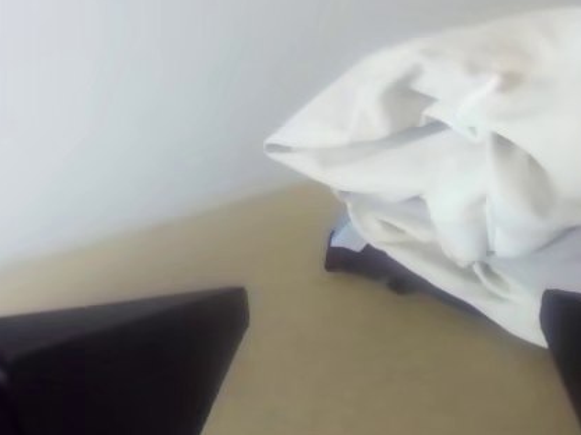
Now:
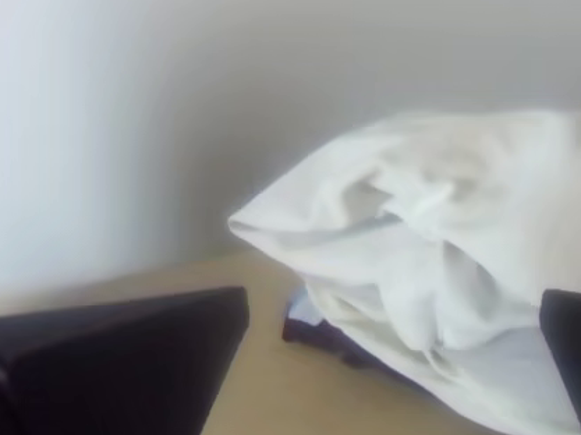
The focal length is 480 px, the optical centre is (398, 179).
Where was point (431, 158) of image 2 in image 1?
[474, 51]
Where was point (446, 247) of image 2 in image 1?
[495, 141]
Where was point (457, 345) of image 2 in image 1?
[510, 251]
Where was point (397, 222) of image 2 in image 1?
[441, 129]
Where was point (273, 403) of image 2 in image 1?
[316, 333]
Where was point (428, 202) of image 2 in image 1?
[474, 96]
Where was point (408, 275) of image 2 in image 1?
[455, 178]
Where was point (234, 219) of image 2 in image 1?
[270, 142]
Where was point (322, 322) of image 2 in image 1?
[366, 247]
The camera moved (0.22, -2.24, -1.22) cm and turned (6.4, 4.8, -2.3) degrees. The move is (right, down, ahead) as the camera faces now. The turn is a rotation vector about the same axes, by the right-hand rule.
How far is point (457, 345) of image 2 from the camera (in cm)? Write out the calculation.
Same point in image 1: (510, 251)
Lens distortion: too large to triangulate
Depth ≈ 21.5 cm
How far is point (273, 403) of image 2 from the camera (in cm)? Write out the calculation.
Same point in image 1: (316, 333)
Lens distortion: too large to triangulate
Depth ≈ 29.9 cm
